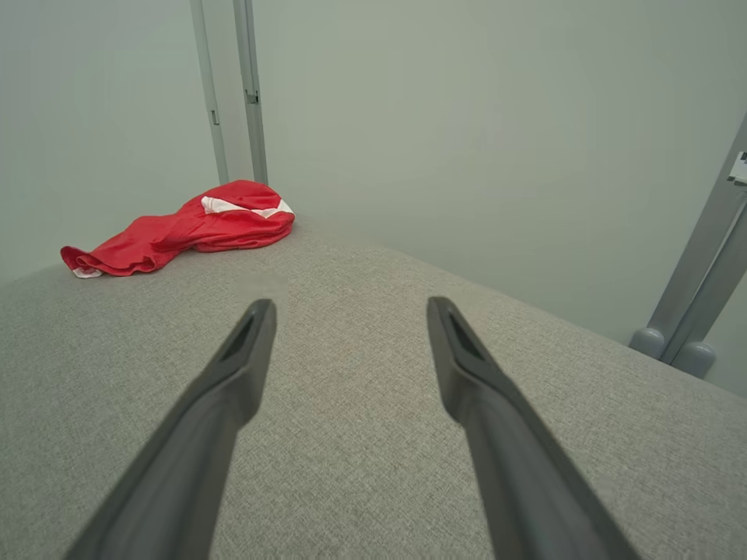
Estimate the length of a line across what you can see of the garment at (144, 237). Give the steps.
True size ≈ 25.9 cm
Edges: (62, 256), (286, 205)
Apparent size = √((286 - 62)² + (256 - 205)²) = 230 px
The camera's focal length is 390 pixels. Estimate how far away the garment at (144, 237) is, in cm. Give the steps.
Depth = focal length · true size / apparent size = 390 · 25.9 / 230 = 43.9 cm
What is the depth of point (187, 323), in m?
0.322
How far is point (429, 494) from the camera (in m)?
0.198
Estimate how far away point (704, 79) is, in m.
0.395
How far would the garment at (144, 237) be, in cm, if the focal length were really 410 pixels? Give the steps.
Depth = focal length · true size / apparent size = 410 · 25.9 / 230 = 46.2 cm
